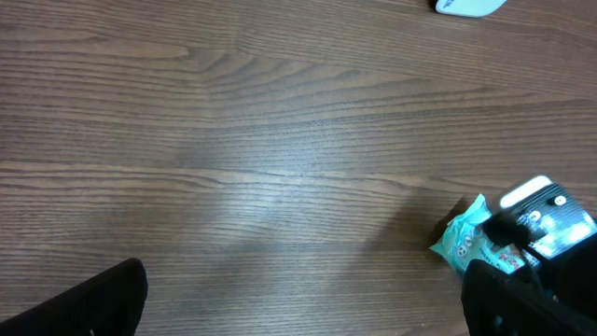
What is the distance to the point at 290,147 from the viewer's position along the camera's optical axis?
31.2cm

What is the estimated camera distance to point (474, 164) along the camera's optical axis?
0.365 m

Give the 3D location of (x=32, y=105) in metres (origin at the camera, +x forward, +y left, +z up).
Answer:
(0.262, 0.234, 0.056)

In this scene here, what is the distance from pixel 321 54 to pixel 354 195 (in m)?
0.158

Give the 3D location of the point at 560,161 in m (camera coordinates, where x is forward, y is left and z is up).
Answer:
(0.400, -0.347, 0.011)

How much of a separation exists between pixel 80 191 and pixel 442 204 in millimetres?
367

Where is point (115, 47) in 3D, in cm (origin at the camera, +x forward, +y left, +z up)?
(28.4, 17.5, 11.5)

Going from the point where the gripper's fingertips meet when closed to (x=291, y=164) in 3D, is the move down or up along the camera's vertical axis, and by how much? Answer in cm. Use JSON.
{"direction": "up", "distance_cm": 3.8}

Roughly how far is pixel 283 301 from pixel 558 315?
26.0 cm

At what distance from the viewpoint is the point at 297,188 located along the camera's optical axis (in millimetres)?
309

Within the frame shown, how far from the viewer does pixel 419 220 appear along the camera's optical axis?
33.8 centimetres

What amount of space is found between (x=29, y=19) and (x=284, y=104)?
241 mm

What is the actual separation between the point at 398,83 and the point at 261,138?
6.90 inches

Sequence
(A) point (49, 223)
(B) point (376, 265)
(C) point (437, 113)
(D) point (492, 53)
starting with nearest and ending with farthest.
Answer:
(A) point (49, 223) < (B) point (376, 265) < (C) point (437, 113) < (D) point (492, 53)

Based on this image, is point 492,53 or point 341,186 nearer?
point 341,186

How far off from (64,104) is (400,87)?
0.340 meters

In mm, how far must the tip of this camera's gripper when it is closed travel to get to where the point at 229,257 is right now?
208

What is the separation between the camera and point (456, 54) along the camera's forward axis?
1.244 ft

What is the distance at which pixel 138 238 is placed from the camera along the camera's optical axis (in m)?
0.270

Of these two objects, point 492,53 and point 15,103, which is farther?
point 492,53

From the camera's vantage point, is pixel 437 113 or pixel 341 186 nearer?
pixel 341 186

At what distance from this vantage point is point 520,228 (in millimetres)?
209

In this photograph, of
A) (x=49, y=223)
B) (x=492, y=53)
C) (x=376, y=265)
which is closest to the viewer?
(x=49, y=223)

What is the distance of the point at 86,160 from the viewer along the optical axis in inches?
10.50

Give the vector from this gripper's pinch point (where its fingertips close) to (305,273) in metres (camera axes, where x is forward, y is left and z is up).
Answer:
(0.206, -0.006, -0.069)

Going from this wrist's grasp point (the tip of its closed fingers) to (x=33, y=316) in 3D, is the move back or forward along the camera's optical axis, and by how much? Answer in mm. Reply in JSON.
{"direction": "back", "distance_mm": 35}

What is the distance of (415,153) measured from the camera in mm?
347
